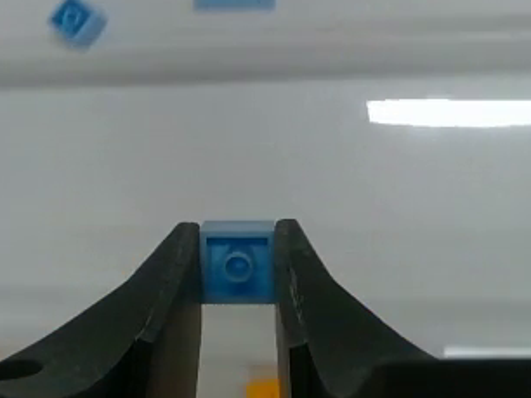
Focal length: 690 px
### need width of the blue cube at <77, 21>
around 0.8 inches

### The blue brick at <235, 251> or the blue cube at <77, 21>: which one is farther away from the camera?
the blue cube

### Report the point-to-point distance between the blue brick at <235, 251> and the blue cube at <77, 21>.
around 6.4 inches

